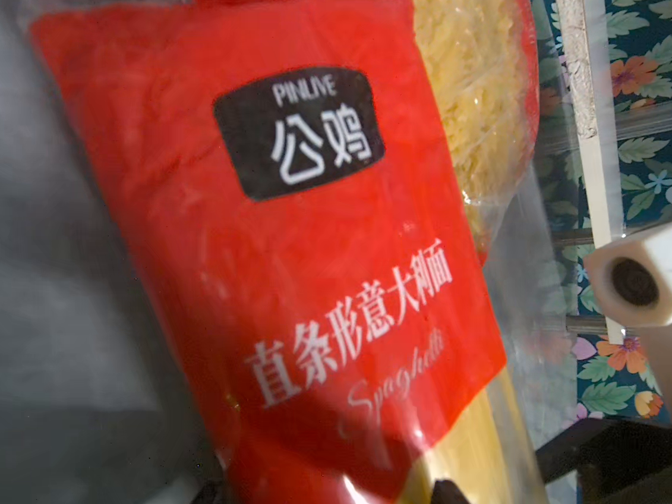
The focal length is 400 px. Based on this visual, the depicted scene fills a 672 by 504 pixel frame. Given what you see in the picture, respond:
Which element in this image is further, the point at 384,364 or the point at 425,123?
the point at 425,123

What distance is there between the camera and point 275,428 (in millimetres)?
76

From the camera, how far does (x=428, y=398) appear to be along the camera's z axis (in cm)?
9.3

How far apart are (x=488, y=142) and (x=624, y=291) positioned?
82mm

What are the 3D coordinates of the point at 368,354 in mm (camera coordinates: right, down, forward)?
(7, 21, 85)

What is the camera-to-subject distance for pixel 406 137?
0.105m

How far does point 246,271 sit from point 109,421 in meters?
0.050

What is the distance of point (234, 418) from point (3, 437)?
0.146ft

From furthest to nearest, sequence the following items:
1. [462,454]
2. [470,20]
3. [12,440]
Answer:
1. [470,20]
2. [462,454]
3. [12,440]

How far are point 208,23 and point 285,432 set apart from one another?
0.076 m

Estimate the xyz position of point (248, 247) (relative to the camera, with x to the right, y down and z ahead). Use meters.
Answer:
(-0.017, -0.001, 0.075)

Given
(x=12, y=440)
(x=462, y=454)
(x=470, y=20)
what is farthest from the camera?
(x=470, y=20)

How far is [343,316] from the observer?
0.083m

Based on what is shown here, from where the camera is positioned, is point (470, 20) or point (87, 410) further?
point (470, 20)

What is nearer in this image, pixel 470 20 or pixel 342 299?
pixel 342 299

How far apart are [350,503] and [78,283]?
0.240ft

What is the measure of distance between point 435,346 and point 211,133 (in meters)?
0.069

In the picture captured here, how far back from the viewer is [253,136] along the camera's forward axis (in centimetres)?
7.8

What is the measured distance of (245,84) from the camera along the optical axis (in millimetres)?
79

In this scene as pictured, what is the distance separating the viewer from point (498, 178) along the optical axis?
203 millimetres

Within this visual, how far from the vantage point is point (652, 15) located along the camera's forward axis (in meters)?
0.567

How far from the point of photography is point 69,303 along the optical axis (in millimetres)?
85

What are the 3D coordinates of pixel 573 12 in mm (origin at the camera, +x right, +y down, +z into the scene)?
(170, -159, 295)
